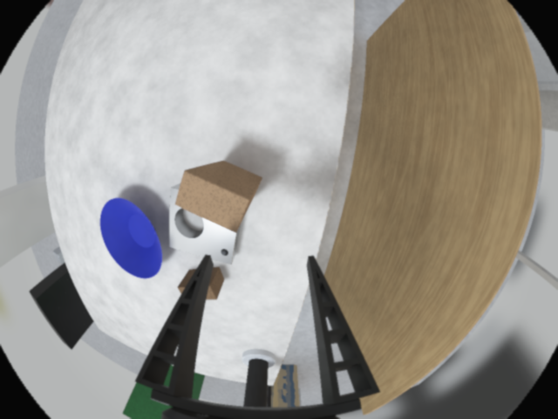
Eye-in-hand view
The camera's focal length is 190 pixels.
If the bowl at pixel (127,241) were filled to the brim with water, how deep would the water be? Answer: 1.7 in
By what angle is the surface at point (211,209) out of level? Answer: 0 deg
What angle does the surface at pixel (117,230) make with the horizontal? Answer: 47 deg
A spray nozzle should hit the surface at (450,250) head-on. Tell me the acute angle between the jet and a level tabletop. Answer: 0 deg
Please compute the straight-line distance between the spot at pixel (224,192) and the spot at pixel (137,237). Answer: 11.0 in
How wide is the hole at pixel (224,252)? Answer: 0.5 in
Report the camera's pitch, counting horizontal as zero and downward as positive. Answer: 72 deg
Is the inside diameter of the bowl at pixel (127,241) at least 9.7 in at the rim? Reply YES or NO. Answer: NO
